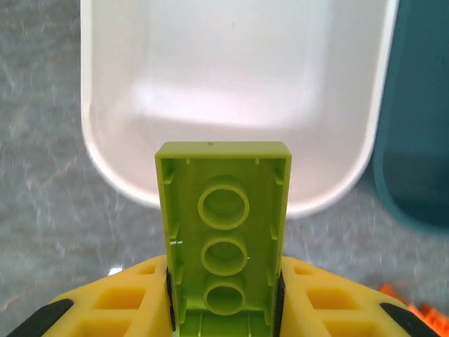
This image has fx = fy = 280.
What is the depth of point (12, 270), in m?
0.220
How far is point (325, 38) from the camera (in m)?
0.203
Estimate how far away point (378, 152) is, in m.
0.156
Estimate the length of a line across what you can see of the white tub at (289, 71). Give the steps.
Real size ≈ 16.1 cm
Edge pixels: (82, 108), (378, 108)
Size in the image = 378 - 82 = 296 px
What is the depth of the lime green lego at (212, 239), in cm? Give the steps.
Real size ≈ 3.1 cm
Edge pixels: (165, 239), (283, 239)
Size in the image = 283 - 165 = 118 px
Distance from the camera = focal length × real size / size in the image = 280 × 3.1 / 118 = 7.4 cm
